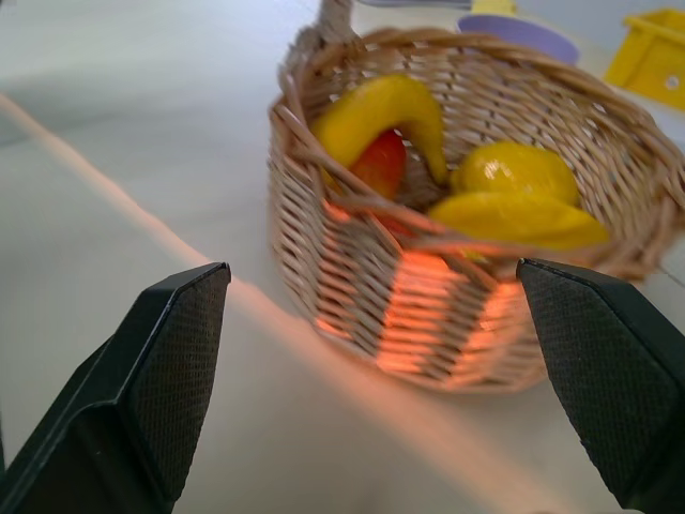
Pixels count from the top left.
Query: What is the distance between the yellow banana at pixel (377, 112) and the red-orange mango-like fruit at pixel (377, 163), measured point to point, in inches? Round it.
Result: 1 inch
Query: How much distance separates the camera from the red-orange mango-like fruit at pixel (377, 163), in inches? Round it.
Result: 9 inches
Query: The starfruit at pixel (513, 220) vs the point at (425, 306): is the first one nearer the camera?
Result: Nope
